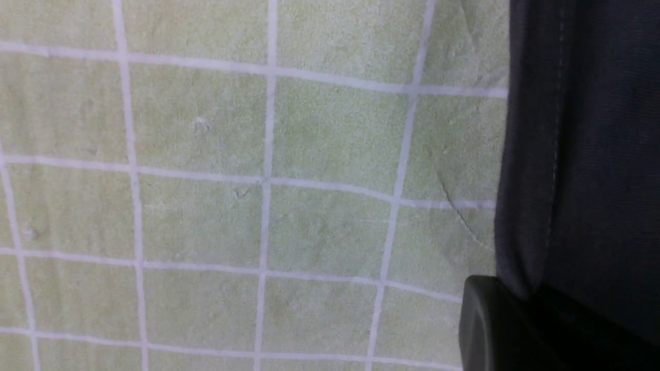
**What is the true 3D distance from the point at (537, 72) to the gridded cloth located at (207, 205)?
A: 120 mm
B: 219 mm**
A: 120 mm

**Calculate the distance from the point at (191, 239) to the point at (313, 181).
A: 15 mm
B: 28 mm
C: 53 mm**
C: 53 mm

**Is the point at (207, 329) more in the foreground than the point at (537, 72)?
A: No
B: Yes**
A: No

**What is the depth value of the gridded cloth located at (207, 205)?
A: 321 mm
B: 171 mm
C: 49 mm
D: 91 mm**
B: 171 mm

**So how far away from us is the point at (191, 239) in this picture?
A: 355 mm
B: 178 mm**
B: 178 mm

